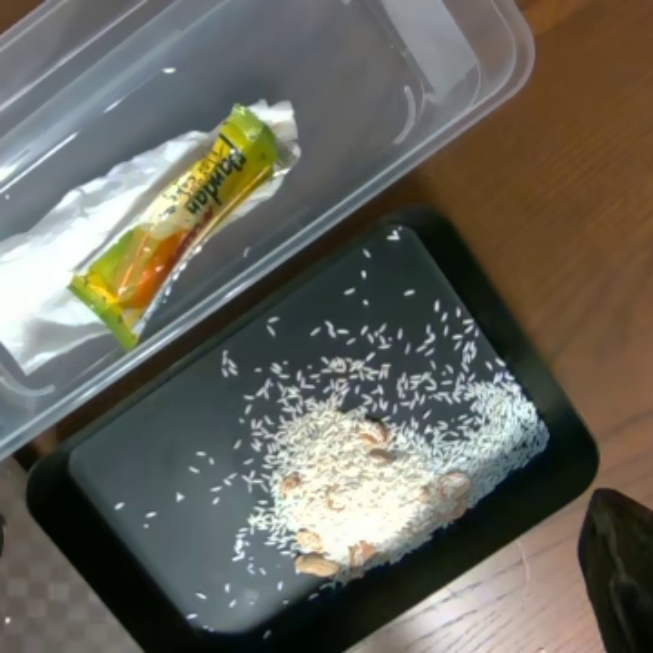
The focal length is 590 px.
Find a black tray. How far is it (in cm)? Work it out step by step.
Pixel: (153, 565)
Edge pixels: (109, 606), (519, 331)
Span in pixels = sqrt((519 - 109)^2 + (606 - 331)^2) = 494 px
True span ≈ 29.6 cm
Depth = focal length * true span / span in pixels = 590 * 29.6 / 494 = 35.4 cm
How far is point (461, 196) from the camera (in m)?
0.337
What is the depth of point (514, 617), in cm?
37.1
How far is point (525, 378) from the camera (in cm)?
35.0
